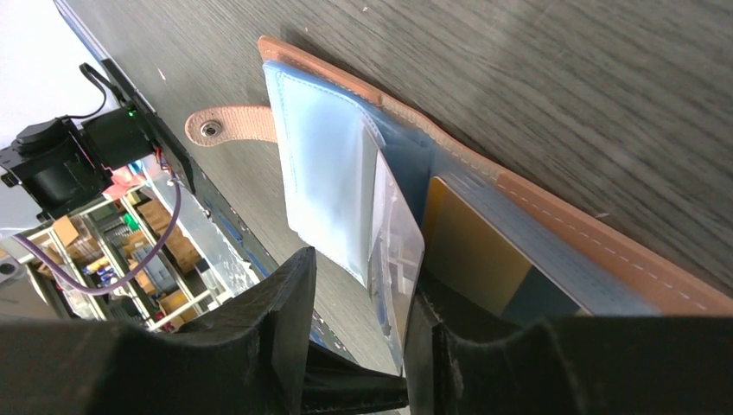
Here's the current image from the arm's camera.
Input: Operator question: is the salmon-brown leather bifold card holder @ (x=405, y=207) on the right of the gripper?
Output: yep
